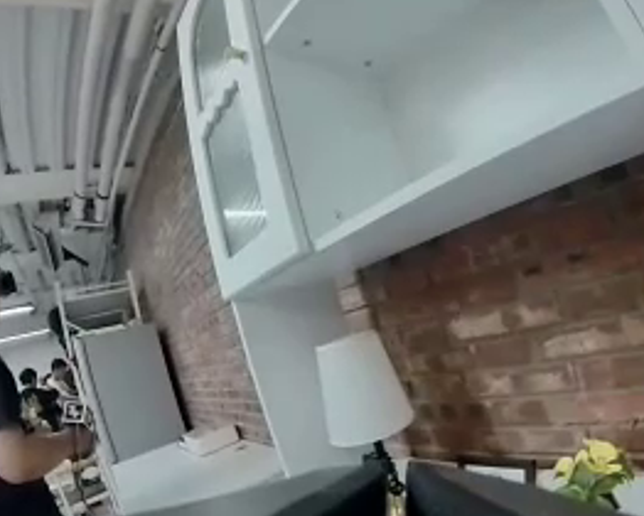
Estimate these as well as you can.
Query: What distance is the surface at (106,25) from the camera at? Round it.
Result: 54 inches
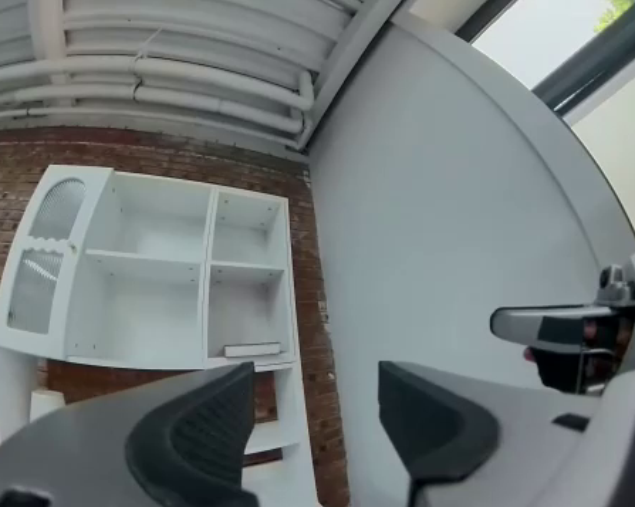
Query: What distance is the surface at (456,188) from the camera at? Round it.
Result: 22 inches
